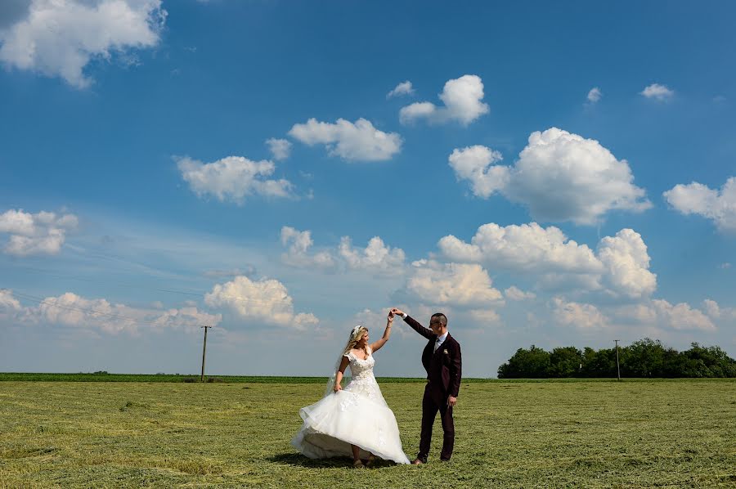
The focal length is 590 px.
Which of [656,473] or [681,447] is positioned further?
[681,447]

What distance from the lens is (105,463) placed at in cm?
1065

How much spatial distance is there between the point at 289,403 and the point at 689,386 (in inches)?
1669

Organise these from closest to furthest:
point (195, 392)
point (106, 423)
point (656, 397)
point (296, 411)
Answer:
point (106, 423) → point (296, 411) → point (656, 397) → point (195, 392)

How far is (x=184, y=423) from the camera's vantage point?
19688 millimetres

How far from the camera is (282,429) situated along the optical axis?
687 inches

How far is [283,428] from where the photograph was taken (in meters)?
17.7

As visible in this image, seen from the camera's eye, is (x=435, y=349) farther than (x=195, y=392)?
No

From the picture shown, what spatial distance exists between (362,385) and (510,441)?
16.0 ft

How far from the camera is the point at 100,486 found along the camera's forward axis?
28.1 ft

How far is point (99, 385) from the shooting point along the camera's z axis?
51.3 metres

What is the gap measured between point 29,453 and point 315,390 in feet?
121

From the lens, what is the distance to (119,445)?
13.5m

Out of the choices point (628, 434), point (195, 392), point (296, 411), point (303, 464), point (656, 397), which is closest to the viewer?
point (303, 464)

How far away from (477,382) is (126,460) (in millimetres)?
70736

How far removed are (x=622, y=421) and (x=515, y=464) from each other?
1022 cm

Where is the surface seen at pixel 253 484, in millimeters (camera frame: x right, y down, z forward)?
(-1686, 3547, 8719)

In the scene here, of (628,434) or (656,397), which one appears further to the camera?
(656,397)

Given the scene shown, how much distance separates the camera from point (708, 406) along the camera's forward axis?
2516 centimetres

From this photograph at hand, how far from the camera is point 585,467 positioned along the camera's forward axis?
9.79 meters

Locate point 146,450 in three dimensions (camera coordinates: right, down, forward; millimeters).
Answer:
(-4660, 4350, 12430)

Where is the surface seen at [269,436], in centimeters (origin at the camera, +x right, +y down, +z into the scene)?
(-260, 506, 1556)

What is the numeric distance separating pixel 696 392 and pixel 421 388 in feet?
80.8
